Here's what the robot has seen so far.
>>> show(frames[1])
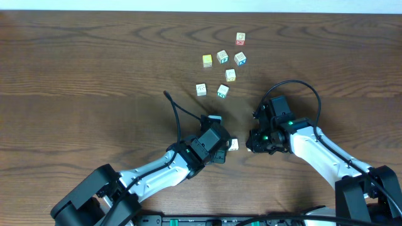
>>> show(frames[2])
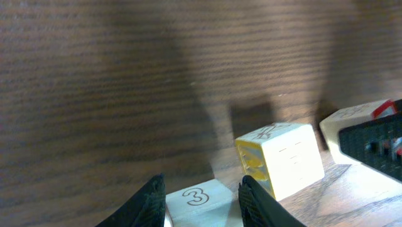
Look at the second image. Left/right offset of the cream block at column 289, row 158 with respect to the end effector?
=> Should be 4.3 centimeters to the right.
